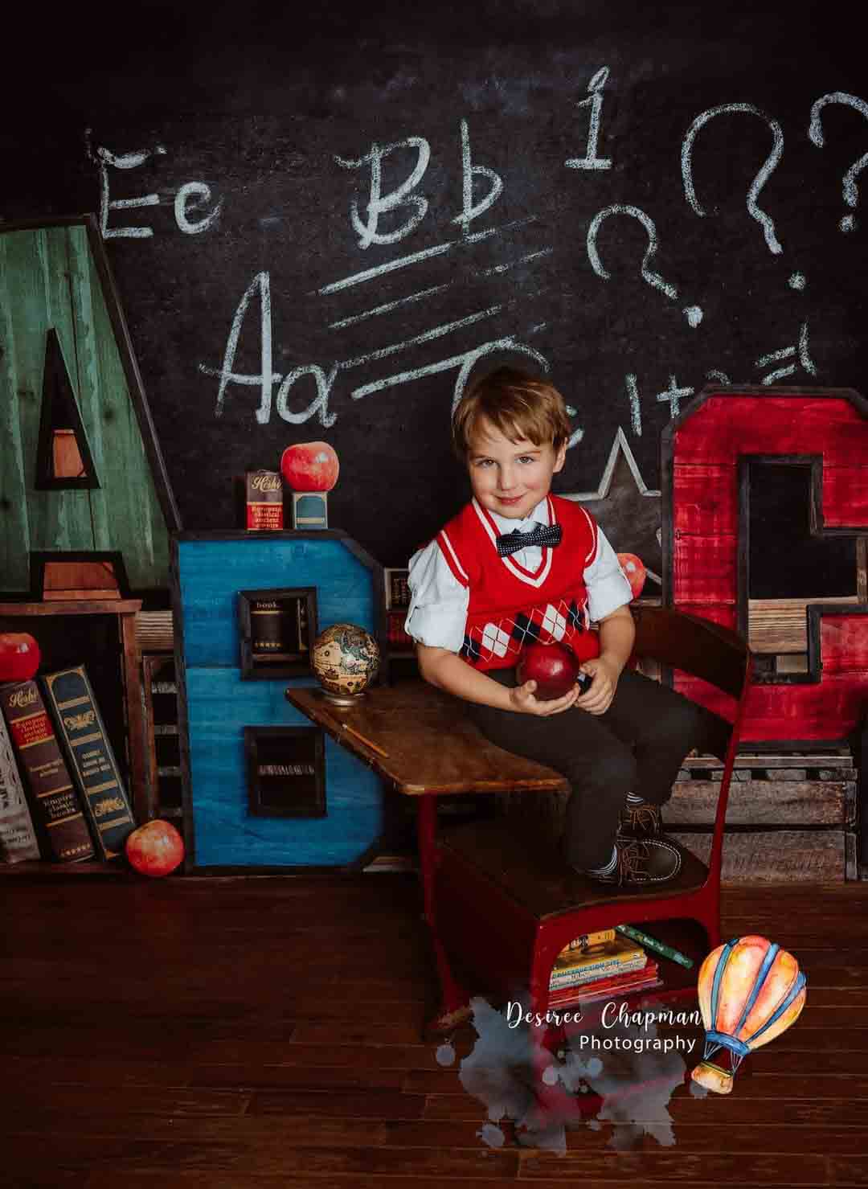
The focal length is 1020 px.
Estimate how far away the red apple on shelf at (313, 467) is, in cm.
319.1
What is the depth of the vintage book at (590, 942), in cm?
246.1
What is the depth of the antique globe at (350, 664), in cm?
277.5
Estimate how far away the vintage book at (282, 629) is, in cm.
332.0
